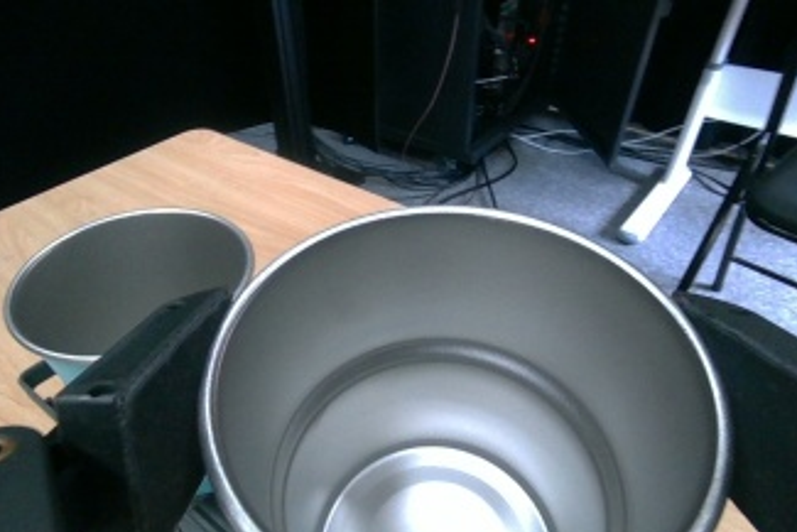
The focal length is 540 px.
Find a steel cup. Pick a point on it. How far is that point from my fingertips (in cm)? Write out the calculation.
Where the fingertips would meet: at (433, 325), depth: about 11.2 cm
Steel cup: at (462, 393), depth: about 11.9 cm
Ahead = object depth - fingertip depth = 11.9 - 11.2 = 0.7 cm
Right of the fingertips: about 0.7 cm
Down from the fingertips: about 1.6 cm
Distance = sqrt(ahead^2 + right^2 + down^2) = sqrt(0.7^2 + 0.7^2 + 1.6^2) = 1.9 cm
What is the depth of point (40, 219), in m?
0.51
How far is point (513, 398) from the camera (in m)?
0.12
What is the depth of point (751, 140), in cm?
172.8
